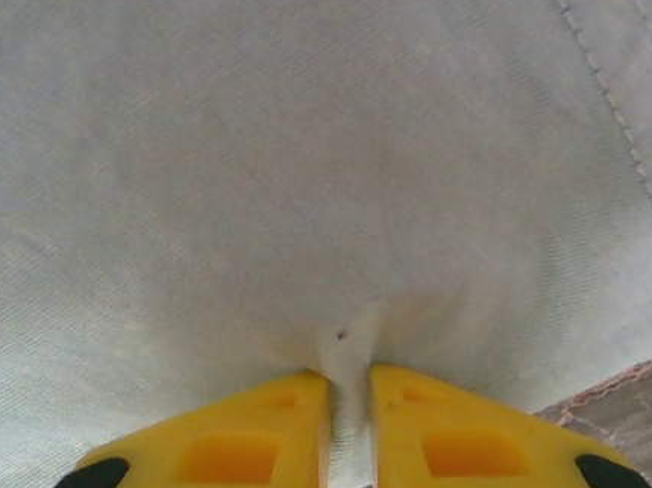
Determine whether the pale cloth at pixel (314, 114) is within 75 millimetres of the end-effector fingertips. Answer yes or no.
yes
